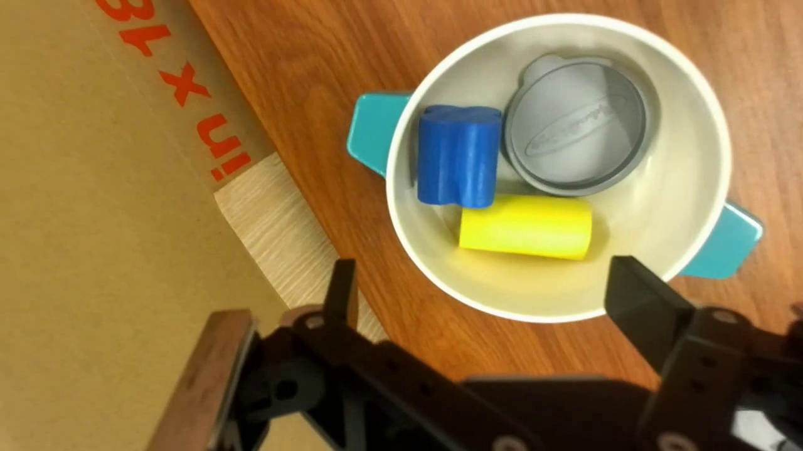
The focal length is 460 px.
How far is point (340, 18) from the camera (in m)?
0.227
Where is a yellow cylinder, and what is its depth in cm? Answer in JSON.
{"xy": [531, 224], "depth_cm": 21.9}
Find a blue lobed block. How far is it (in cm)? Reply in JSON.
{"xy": [458, 129], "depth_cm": 19.4}
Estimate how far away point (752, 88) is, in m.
0.204
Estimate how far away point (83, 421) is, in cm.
17.4
